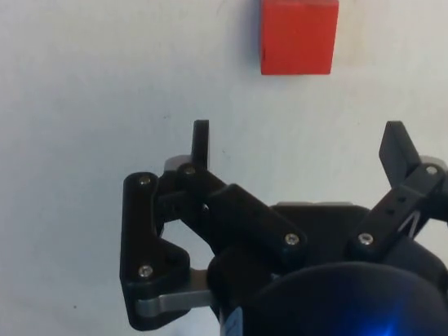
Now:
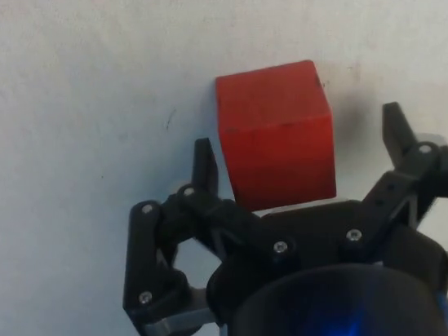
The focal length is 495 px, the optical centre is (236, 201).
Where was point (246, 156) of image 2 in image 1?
[278, 26]
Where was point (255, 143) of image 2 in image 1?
[286, 15]
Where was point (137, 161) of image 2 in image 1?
[189, 37]
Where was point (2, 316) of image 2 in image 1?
[43, 163]
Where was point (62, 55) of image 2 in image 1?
out of view
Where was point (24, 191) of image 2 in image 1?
[99, 46]
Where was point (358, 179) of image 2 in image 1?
[343, 88]
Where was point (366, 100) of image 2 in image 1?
[360, 22]
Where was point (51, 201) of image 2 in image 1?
[117, 59]
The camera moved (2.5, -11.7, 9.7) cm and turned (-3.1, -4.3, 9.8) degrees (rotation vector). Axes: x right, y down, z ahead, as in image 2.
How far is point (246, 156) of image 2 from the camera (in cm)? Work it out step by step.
Same point in image 1: (278, 26)
Lens distortion: small
Without the rotation = (278, 26) rotated by (3.1, 4.3, -9.8) degrees = (283, -14)
Disparity in y = -14 - 156 = -170 px
Pixels from centre = -14 - 201 = -215 px
Depth = (focal length × move down - pixels from centre × move ahead) / disparity = (495 × (-11.7) - (-215) × 9.7) / (-170) = (-5791.5 - (-2085.5)) / (-170) = -3706 / (-170) = 21.8 cm
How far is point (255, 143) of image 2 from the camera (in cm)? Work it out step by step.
Same point in image 1: (286, 15)
Lens distortion: small
Without the rotation = (286, 15) rotated by (3.1, 4.3, -9.8) degrees = (289, -27)
Disparity in y = -27 - 143 = -170 px
Pixels from centre = -27 - 201 = -228 px
Depth = (focal length × move down - pixels from centre × move ahead) / disparity = (495 × (-11.7) - (-228) × 9.7) / (-170) = (-5791.5 - (-2211.6)) / (-170) = -3579.9 / (-170) = 21.1 cm
